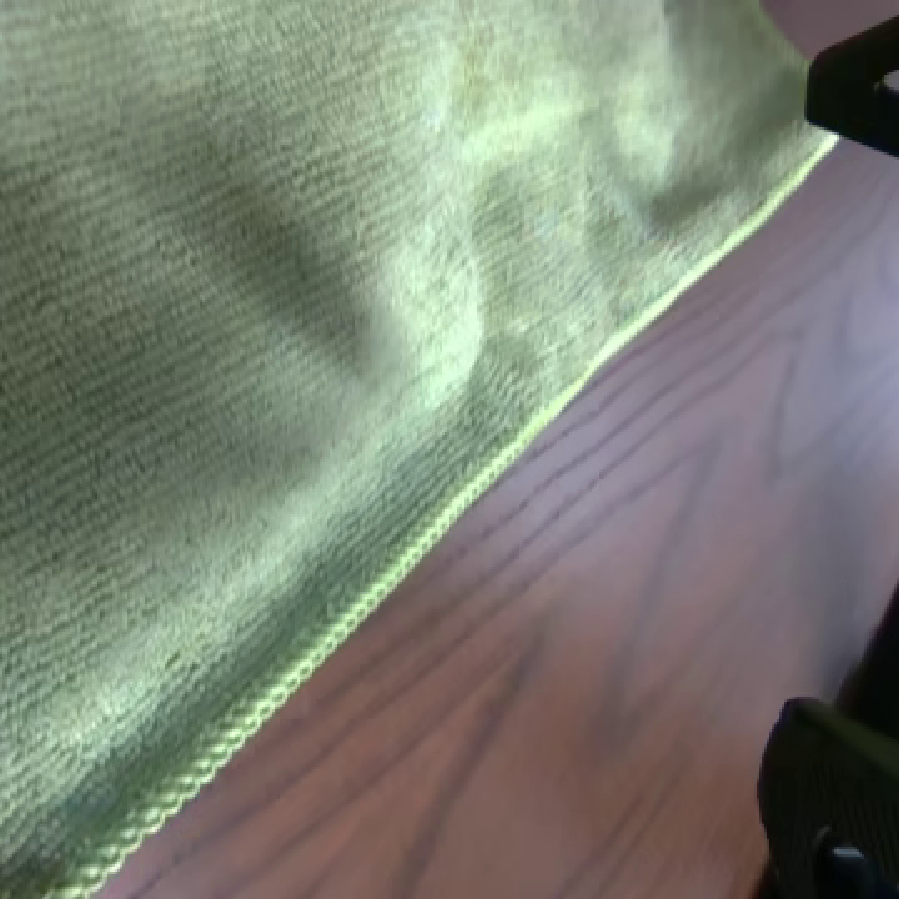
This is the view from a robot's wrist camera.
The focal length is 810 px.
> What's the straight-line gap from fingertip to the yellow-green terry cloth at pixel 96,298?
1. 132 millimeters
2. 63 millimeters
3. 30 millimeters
2.
